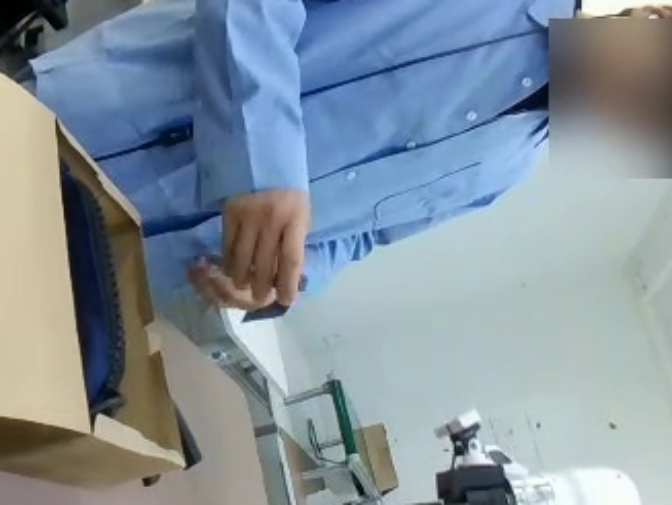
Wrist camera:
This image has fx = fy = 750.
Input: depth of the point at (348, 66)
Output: Somewhere near 76cm.
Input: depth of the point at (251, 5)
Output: Somewhere near 65cm.
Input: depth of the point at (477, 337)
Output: Somewhere near 437cm.
